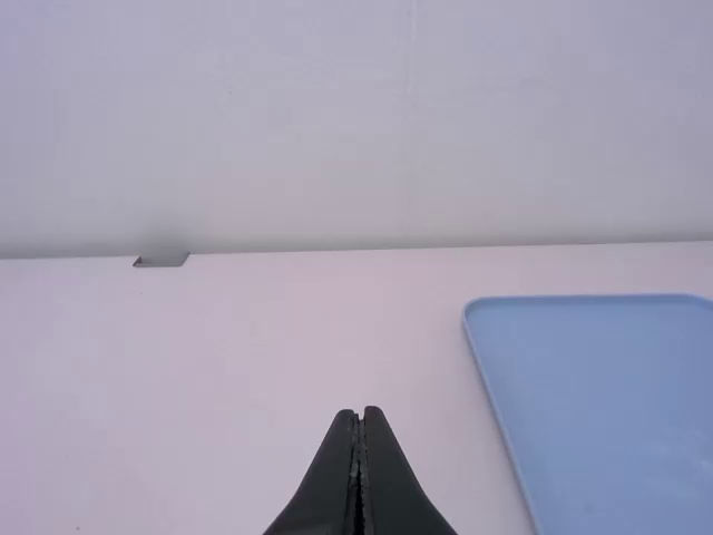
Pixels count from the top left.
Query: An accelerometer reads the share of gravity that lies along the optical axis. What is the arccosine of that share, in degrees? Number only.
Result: 59
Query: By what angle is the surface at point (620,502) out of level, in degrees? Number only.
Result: 1
